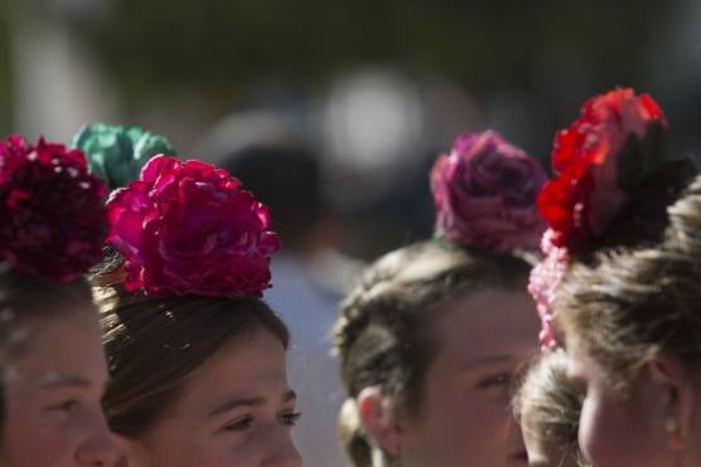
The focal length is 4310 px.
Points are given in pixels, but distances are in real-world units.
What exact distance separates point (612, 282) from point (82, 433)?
0.77 meters

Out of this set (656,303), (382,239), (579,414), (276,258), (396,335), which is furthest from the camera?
(382,239)

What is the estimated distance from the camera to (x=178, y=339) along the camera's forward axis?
6.60 metres

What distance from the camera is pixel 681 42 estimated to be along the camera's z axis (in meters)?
37.7

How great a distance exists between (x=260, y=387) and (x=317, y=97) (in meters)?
36.5

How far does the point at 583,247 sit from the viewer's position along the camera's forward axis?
5160 mm

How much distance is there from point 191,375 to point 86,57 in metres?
20.1

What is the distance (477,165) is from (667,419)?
3312mm

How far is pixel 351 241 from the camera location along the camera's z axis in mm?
28611

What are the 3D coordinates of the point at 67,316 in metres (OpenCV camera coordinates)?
(-0.35, 0.10, 5.40)

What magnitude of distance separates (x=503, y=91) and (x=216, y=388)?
3054 cm

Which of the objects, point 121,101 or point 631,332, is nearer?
point 631,332

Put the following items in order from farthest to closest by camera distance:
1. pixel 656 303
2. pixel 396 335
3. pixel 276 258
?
pixel 276 258, pixel 396 335, pixel 656 303

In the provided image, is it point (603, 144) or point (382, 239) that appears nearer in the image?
point (603, 144)

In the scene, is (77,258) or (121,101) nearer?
(77,258)

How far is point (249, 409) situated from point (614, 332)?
6.10ft

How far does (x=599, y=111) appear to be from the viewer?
17.1 ft

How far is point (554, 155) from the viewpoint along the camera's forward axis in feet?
17.4

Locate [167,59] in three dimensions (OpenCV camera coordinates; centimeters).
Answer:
(-140, -133, 3297)

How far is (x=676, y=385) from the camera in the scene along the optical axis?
476 cm

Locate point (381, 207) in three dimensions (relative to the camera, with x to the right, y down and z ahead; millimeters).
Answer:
(214, -184, 30014)

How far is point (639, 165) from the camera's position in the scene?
5109mm

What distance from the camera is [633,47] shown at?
116 ft
